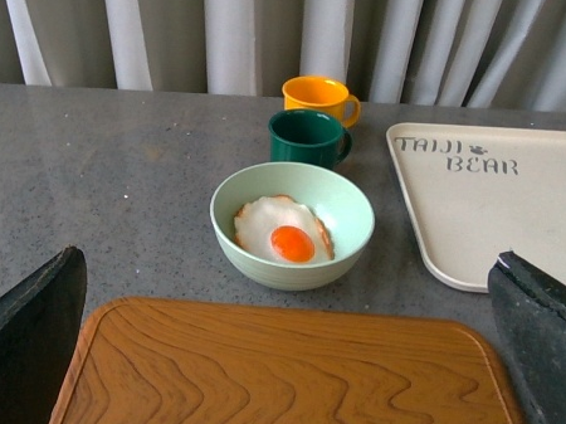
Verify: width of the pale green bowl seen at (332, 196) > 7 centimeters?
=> yes
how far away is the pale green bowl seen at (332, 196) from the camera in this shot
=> approximately 442 millimeters
